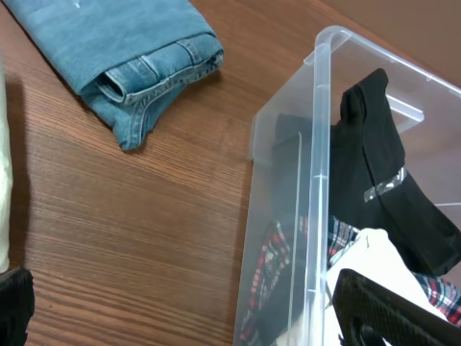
(1) To centre the bin at <442, 116> in the photo, should the camera be panned right or left?
Solution: right
(2) From which side should air be blown at the black garment at <368, 152> to move it away from the photo's middle, left or right?
Solution: left
(3) Is the bin at <442, 116> closer to the image's left edge than to its right edge?
Solution: no
